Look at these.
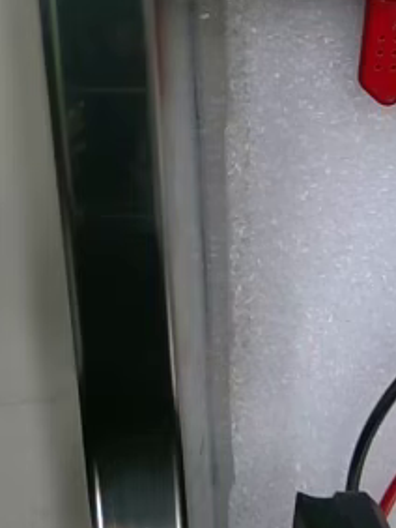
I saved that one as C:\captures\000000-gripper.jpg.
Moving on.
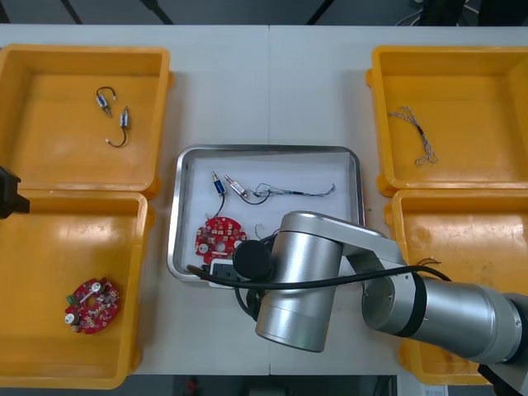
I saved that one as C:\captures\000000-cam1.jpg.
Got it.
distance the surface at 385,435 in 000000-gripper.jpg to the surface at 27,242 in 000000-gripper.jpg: 0.065 metres.
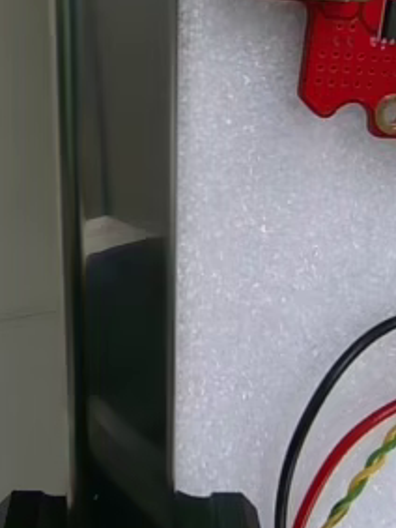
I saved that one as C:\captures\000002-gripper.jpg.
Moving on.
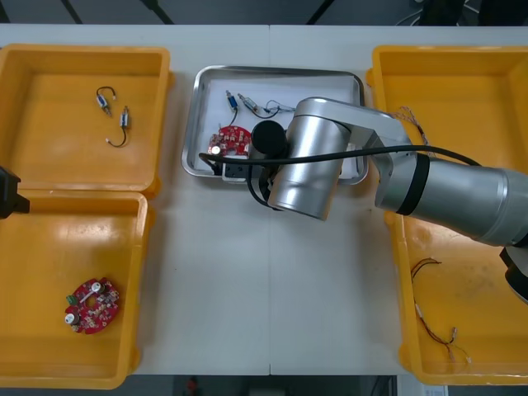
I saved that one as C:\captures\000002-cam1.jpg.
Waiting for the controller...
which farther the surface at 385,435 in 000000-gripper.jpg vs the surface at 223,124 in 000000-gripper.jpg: The surface at 385,435 in 000000-gripper.jpg.
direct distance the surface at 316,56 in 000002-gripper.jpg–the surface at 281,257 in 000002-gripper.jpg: 0.040 metres.
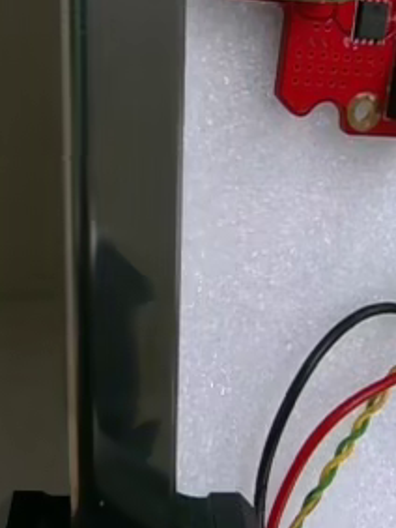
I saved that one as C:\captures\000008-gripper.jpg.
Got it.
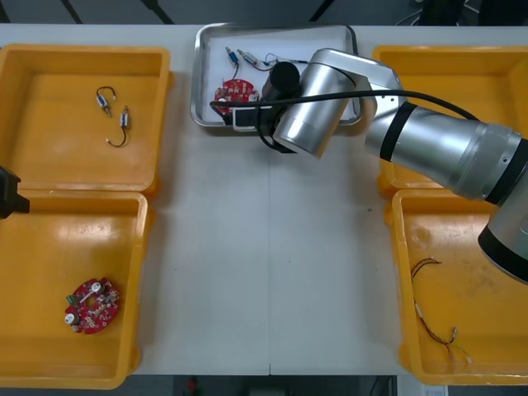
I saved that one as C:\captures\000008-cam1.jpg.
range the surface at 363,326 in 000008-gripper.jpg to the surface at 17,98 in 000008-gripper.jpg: 0.087 metres.
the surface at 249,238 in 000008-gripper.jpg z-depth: 0.134 metres.
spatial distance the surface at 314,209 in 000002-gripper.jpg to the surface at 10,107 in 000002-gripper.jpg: 0.064 metres.
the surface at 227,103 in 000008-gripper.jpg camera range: 0.119 metres.
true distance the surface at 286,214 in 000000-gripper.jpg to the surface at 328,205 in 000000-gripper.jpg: 0.006 metres.
